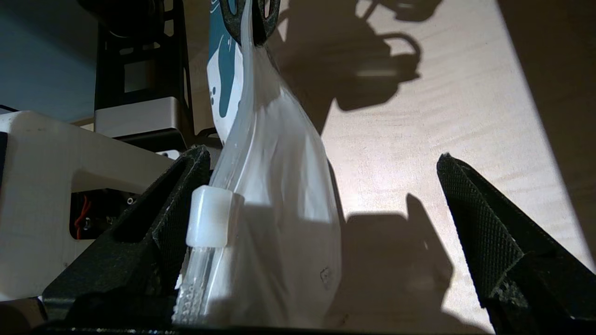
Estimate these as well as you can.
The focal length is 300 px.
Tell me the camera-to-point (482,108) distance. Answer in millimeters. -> It's roughly 233mm from the lens.
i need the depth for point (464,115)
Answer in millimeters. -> About 235mm.
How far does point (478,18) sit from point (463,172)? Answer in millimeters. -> About 217mm apart.
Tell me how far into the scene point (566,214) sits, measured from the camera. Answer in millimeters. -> Around 206mm.
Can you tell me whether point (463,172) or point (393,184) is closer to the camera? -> That's point (463,172).
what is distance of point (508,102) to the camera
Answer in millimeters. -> 230mm.
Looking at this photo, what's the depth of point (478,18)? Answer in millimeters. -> I'd estimate 249mm.
